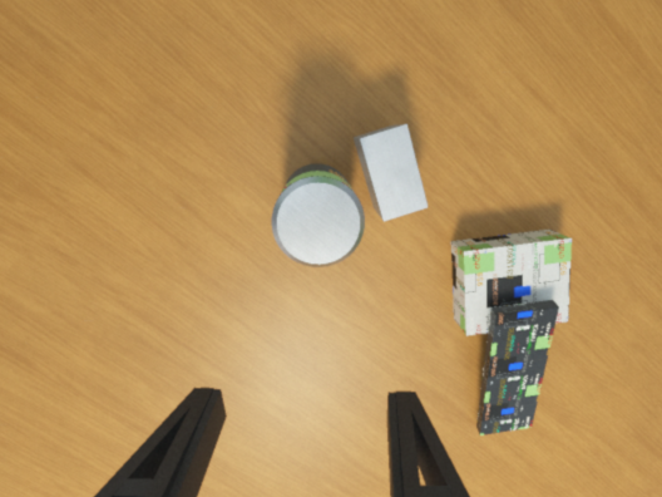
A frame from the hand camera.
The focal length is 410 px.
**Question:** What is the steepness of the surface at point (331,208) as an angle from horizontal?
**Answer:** 0°

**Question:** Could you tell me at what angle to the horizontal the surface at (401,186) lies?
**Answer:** 0°

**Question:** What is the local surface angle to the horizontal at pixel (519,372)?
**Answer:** 15°

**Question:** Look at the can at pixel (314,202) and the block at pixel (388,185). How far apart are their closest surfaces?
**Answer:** 0.017 m

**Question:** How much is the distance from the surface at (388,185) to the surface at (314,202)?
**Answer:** 0.087 m

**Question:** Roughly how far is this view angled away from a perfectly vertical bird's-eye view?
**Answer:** 16°

